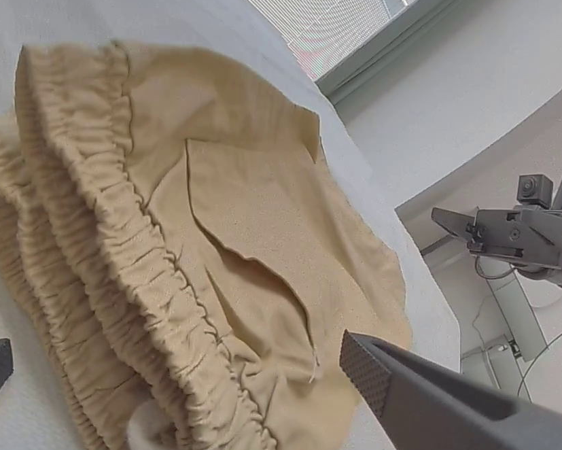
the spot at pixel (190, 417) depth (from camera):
7.5 cm
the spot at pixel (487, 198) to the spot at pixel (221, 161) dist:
254.5 cm
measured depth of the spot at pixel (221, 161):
18.9 cm
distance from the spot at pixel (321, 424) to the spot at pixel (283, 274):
6.1 cm
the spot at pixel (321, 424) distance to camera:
13.0 cm
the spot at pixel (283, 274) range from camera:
15.3 cm
